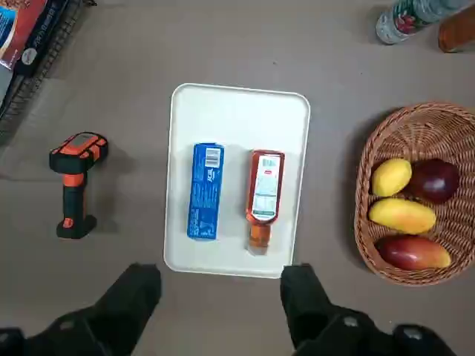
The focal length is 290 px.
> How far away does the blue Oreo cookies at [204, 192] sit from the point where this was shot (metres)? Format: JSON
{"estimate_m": 0.52}
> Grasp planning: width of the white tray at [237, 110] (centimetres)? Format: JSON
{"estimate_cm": 27}
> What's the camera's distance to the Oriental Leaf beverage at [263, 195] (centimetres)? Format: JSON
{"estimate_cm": 52}
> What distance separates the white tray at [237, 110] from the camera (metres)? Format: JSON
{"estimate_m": 0.55}
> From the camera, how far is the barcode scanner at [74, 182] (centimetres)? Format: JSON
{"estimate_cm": 50}
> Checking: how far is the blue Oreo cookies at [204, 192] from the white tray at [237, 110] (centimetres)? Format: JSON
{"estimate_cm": 17}
